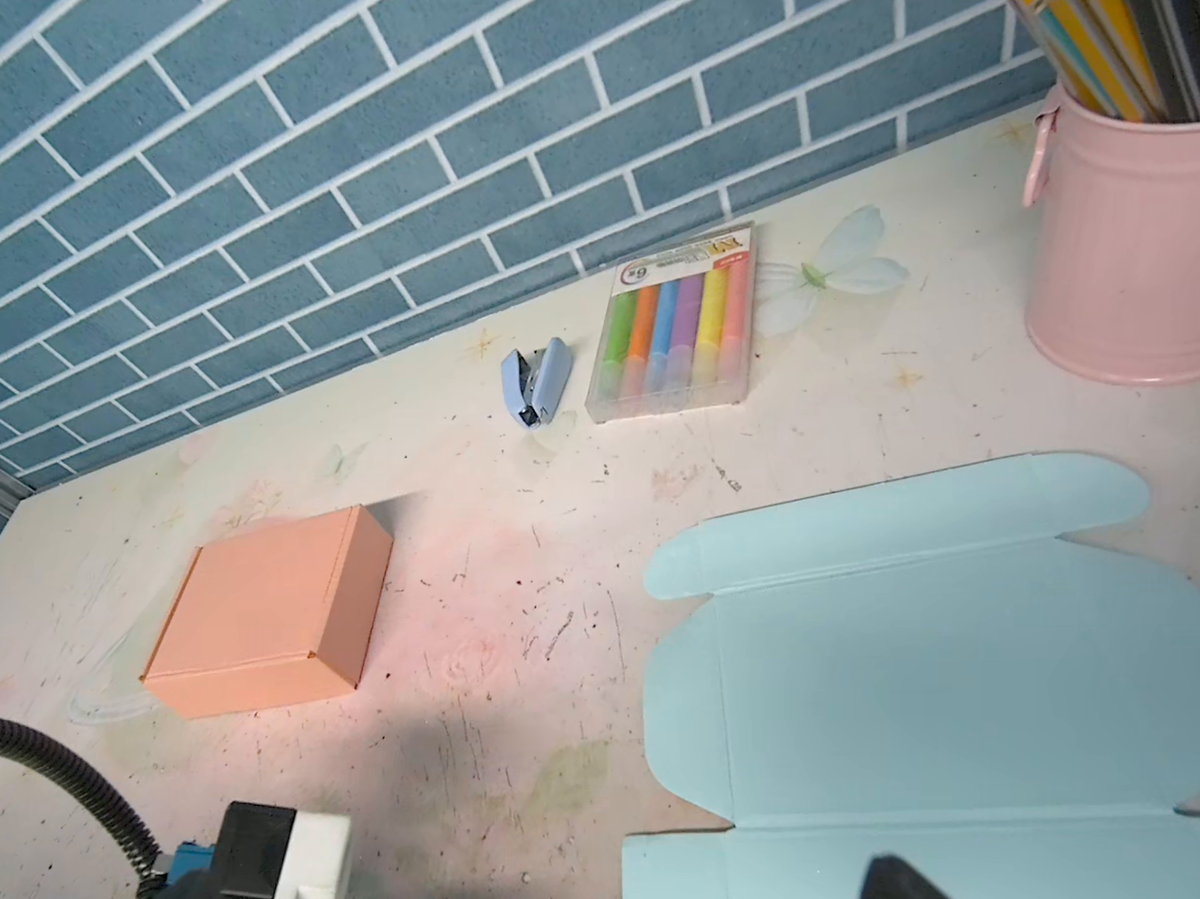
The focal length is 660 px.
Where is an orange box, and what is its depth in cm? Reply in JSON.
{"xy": [266, 630], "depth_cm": 40.9}
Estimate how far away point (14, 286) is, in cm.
62.6
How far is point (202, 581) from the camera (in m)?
0.47
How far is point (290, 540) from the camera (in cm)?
45.0
